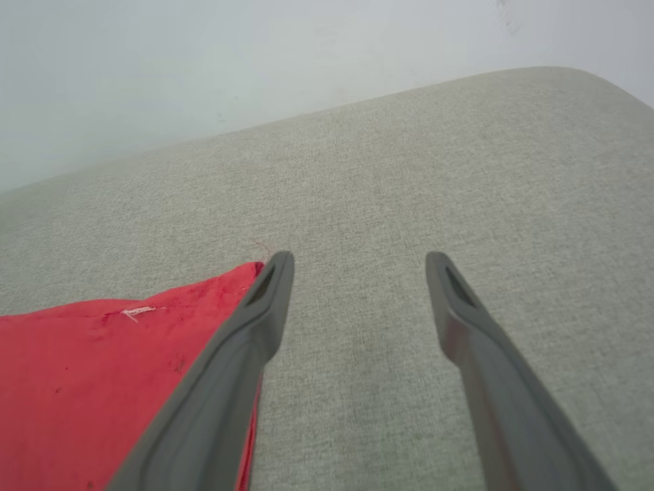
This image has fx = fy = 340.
Question: How far from the camera would you say point 572,466 is?
Answer: Depth: 4.8 centimeters.

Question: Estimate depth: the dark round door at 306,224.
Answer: I can't spot any dark round door.

Question: Locate the pale wall with one point.
Answer: 262,68

